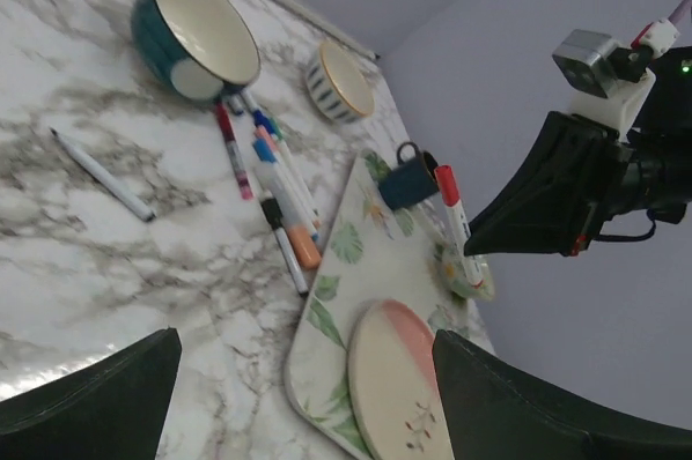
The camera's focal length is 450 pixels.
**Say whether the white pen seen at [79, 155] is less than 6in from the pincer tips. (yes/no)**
no

